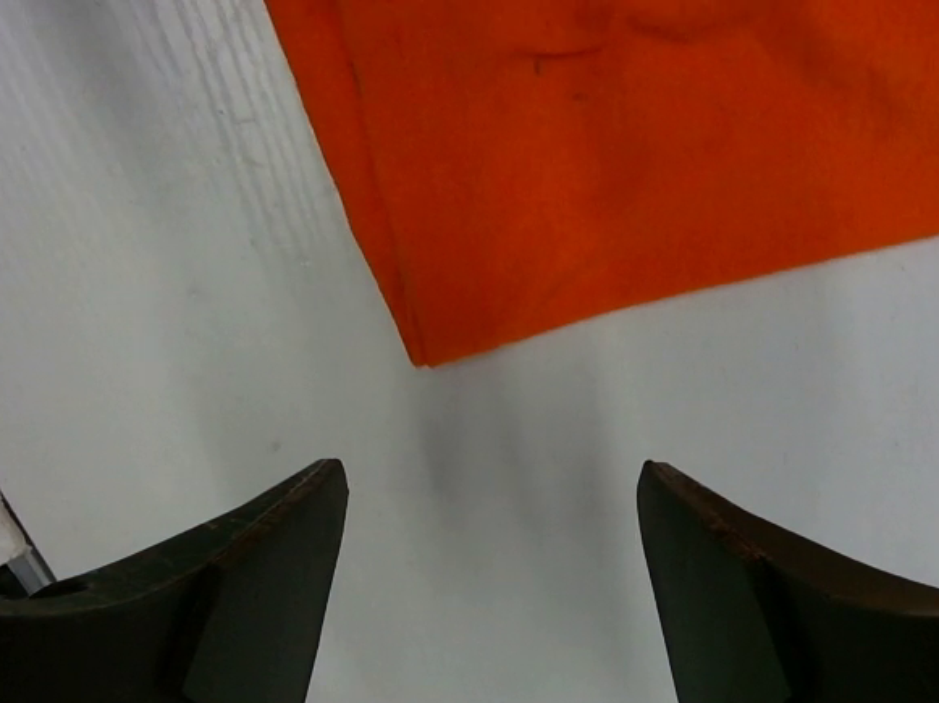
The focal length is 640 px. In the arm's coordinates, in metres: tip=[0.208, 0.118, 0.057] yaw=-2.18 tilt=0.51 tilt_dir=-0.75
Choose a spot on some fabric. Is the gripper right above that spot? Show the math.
Fabric: at (547, 162)
Going straight down, the gripper lands at: (477, 388)
Gap right in the picture ≈ 0.019 m
Gap up in the picture ≈ 0.068 m
Picture right, in the arm's axes = (cos(yaw), sin(yaw)) = (cos(-2.18), sin(-2.18)) = (-0.572, -0.820)
Picture up, in the arm's axes = (-sin(yaw), cos(yaw)) = (0.820, -0.572)
Move = gap right * picture right + gap up * picture up = 0.019 * (-0.572, -0.820) + 0.068 * (0.820, -0.572) = (0.045, -0.054) m
Target = tip + move = (0.208, 0.118) + (0.045, -0.054) = (0.253, 0.064) m
Length of the move = sqrt(0.045^2 + (-0.054)^2) = 0.070 m
Lined up (within 0.02 m)? 0.070 >= 0.02, so no
